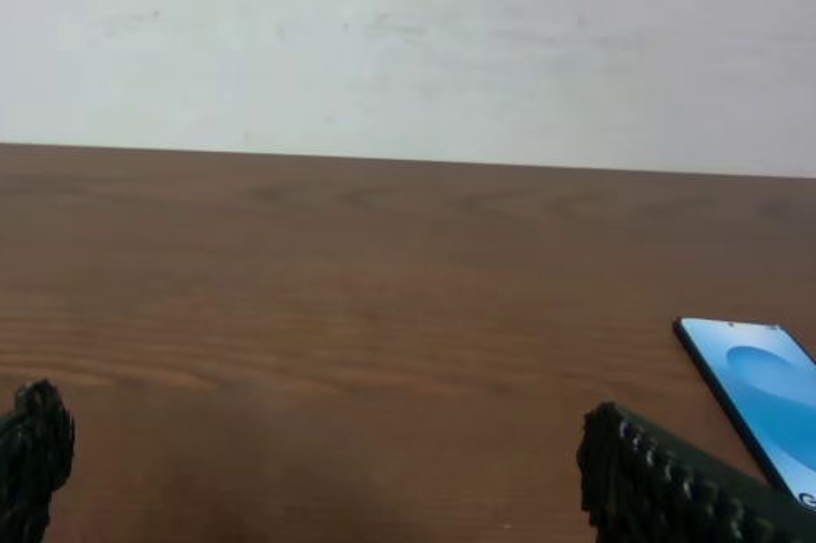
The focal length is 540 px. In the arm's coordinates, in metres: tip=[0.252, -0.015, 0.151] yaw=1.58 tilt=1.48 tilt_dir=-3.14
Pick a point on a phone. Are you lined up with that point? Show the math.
Phone: pixel (783, 402)
Where the gripper would land if it went straight down: below the image
Gap right in the image ≈ 0.279 m
Gap up in the image ≈ 0.158 m
Image right, in the arm's axes = (cos(yaw), sin(yaw)) = (cos(1.58), sin(1.58)) = (-0.009, 1.000)
Image up, in the arm's axes = (-sin(yaw), cos(yaw)) = (-1.000, -0.009)
Move = gap right · image right + gap up · image up = 0.279 · (-0.009, 1.000) + 0.158 · (-1.000, -0.009) = (-0.161, 0.278) m
Target = tip + move = (0.252, -0.015) + (-0.161, 0.278) = (0.091, 0.263) m
Distance to move = √((-0.161)² + 0.278²) = 0.321 m
Lined up (within 0.02 m)? 0.321 ≥ 0.02, so no
